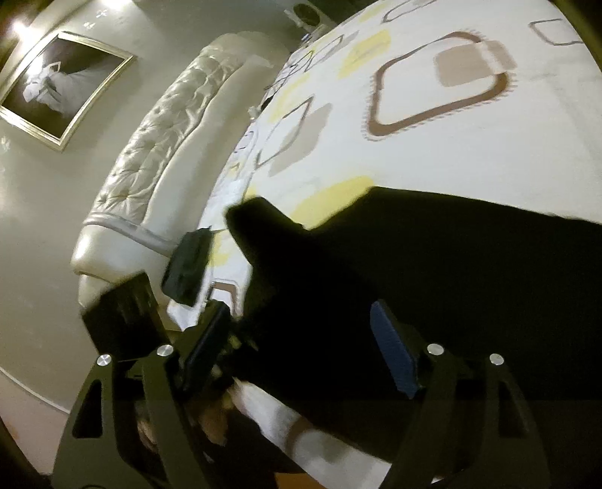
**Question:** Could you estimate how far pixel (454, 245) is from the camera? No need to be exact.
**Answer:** About 15 cm

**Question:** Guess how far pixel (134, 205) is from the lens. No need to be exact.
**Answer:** About 83 cm

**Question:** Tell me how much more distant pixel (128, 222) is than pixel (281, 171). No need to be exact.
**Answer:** About 29 cm

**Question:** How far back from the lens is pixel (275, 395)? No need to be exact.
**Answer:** About 23 cm

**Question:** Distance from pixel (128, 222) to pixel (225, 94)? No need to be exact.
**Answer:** About 84 cm

